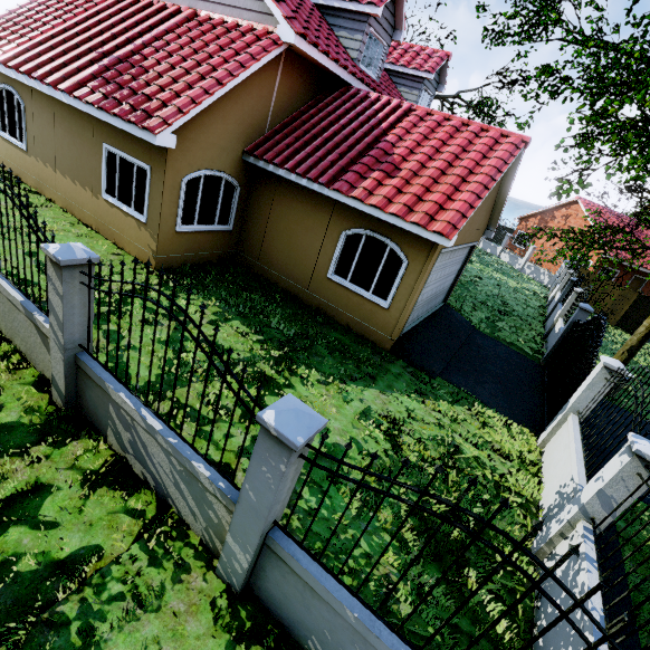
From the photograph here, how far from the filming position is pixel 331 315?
1044 cm

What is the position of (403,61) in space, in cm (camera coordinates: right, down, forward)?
(365, -1212, 1670)

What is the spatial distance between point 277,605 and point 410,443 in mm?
3844

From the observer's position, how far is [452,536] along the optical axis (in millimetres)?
5020

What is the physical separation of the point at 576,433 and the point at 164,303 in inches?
360

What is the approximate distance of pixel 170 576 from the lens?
3.67m

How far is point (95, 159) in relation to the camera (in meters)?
9.81

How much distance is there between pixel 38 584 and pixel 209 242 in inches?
351

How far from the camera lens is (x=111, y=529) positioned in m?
3.88

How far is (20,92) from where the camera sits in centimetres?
1102

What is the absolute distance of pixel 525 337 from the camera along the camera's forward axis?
14543 millimetres

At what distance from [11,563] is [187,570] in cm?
160

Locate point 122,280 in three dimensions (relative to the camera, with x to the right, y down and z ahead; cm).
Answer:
(-212, -46, 376)

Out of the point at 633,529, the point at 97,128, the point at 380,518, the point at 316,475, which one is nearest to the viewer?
the point at 380,518

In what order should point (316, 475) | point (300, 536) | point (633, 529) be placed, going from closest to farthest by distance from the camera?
point (300, 536) < point (316, 475) < point (633, 529)

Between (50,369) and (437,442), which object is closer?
(50,369)

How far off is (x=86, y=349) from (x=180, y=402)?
1.71 m

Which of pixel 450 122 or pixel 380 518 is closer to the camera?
pixel 380 518

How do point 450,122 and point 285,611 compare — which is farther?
point 450,122

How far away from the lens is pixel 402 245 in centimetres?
886

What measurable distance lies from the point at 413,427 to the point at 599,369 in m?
3.97

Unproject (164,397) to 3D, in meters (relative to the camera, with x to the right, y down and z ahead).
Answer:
(-2.61, 1.18, 5.80)

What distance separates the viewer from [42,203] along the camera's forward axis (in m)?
11.2
